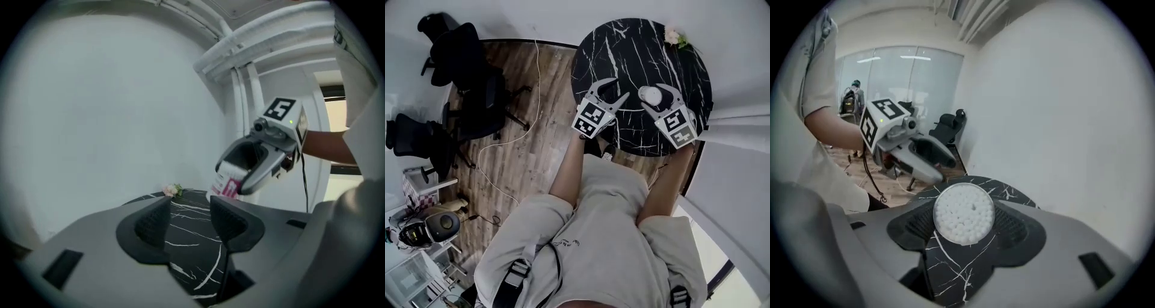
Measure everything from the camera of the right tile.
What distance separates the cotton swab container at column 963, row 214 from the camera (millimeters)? about 74 mm
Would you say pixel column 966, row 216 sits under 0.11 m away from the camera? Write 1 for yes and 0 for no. 1
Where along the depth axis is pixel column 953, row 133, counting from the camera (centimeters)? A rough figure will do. about 128 cm
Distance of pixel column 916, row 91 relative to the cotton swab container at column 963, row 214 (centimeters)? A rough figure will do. about 252 cm
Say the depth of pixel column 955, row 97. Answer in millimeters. about 2041 mm
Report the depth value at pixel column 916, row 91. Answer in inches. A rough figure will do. about 68 in
